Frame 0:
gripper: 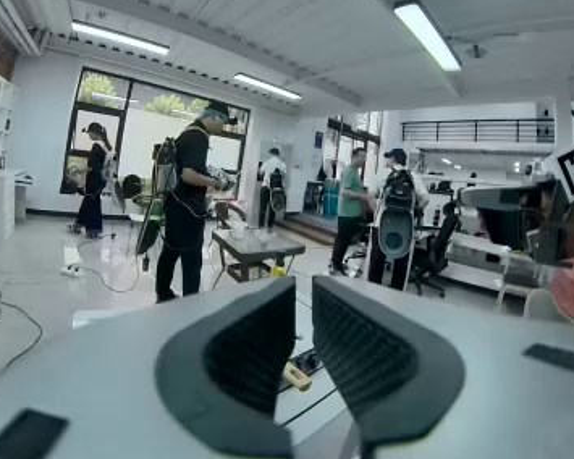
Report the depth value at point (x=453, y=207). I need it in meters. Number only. 2.37
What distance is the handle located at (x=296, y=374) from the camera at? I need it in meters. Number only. 0.41
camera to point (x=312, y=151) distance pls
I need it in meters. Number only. 5.33
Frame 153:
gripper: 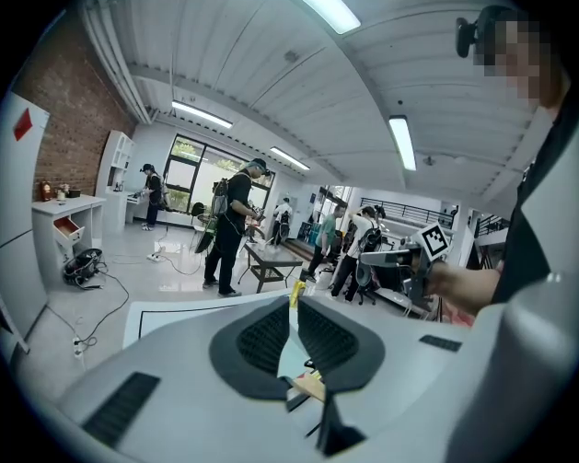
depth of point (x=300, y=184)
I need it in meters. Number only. 4.98
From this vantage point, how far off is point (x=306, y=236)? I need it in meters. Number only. 5.43
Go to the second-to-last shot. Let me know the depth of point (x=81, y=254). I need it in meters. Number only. 2.35
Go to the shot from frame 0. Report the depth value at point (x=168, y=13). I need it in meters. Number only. 1.84
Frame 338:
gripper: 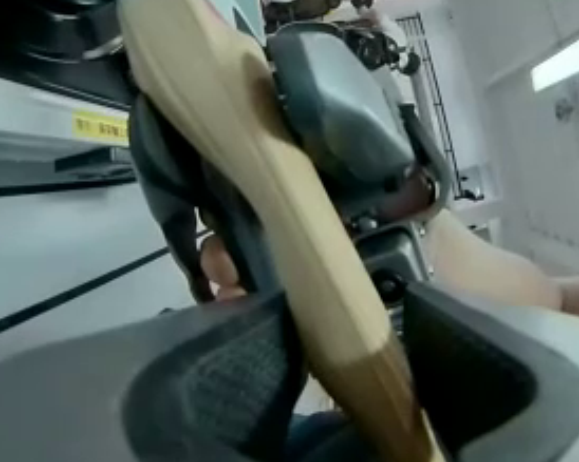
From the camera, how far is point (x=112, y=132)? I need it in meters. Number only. 0.17
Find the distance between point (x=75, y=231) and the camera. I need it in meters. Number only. 0.23
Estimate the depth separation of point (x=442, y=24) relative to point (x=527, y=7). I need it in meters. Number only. 1.57
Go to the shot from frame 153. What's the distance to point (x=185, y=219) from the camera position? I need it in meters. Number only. 3.20
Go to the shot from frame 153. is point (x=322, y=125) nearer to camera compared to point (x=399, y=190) Yep
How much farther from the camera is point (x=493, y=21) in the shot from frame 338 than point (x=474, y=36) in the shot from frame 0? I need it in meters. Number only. 0.96
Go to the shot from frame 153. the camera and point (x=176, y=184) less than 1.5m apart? Nope
